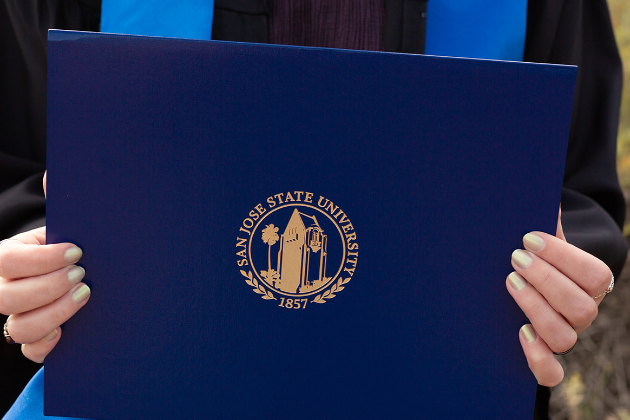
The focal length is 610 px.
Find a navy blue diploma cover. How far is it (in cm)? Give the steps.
Position in the image: (300, 234)
Endpoints: (48, 212), (551, 229)
Size in the image = √((551 − 48)² + (229 − 212)²) = 503 px
Physical size ≈ 29.2 cm
Depth = focal length × physical size ÷ size in the image = 610 × 29.2 ÷ 503 = 35.4 cm
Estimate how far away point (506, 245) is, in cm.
35.5
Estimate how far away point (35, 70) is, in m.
0.448
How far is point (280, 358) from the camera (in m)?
0.371
